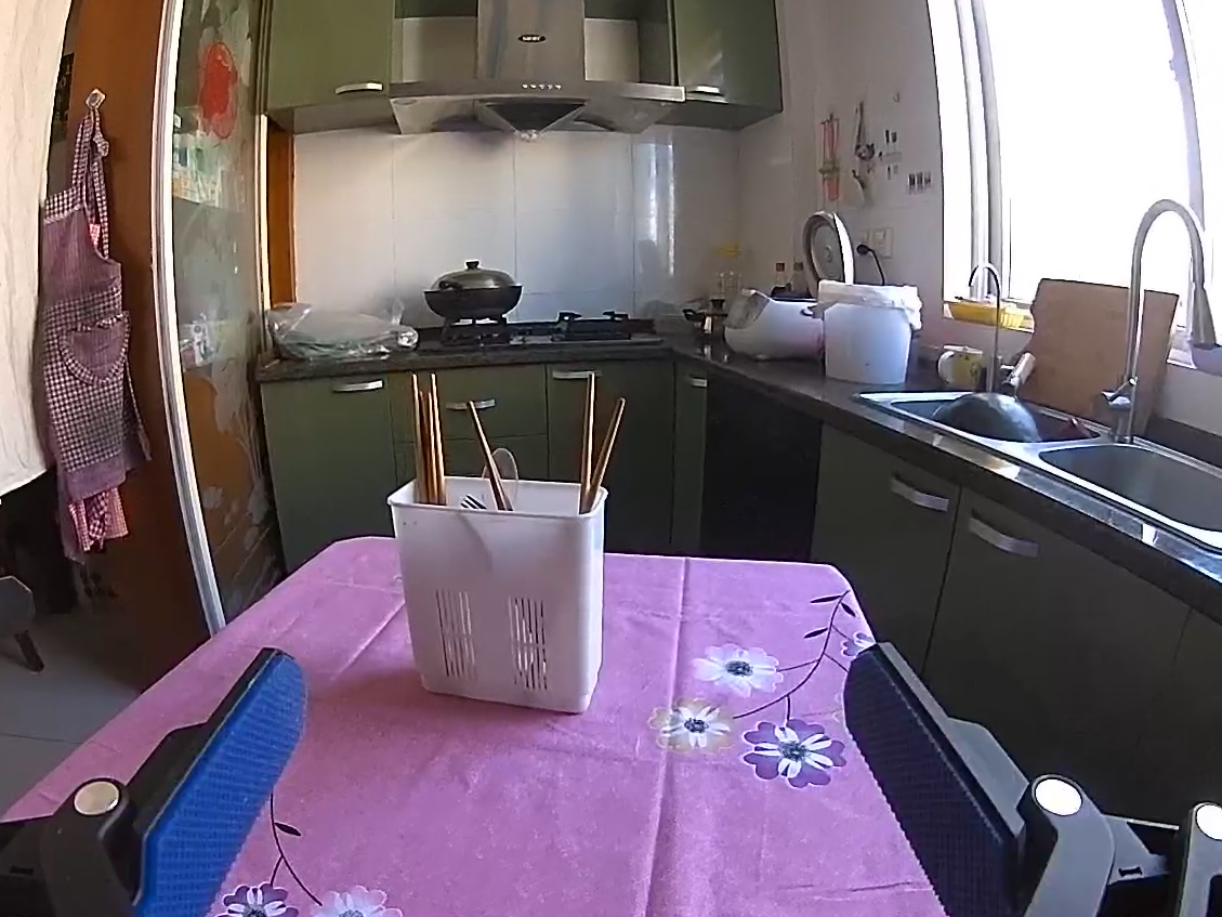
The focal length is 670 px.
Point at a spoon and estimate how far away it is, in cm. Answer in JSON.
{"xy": [504, 470], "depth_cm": 47.9}
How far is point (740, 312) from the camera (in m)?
1.714
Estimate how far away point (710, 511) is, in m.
1.827
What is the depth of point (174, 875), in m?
0.064
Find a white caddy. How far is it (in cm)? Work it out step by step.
Position in the image: (502, 599)
Endpoints: (404, 590), (602, 597)
Apparent size = √((602 − 404)² + (597 − 590)²) = 198 px
Physical size ≈ 14.1 cm
Distance = focal length × physical size ÷ apparent size = 670 × 14.1 ÷ 198 = 47.7 cm
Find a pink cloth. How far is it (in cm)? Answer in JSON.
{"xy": [573, 842], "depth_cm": 34.5}
